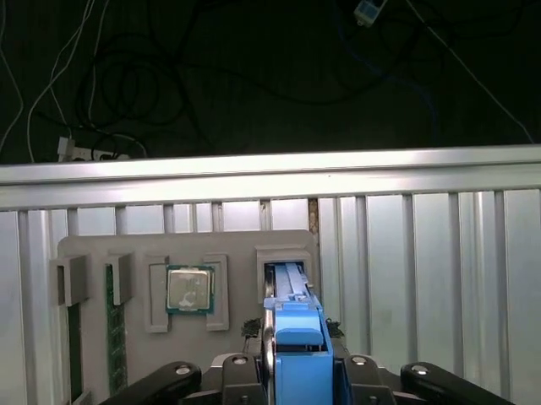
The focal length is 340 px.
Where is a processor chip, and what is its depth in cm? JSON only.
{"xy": [190, 290], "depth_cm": 25.5}
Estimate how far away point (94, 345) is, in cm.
26.5
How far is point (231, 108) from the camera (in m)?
1.089
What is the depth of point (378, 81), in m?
1.101
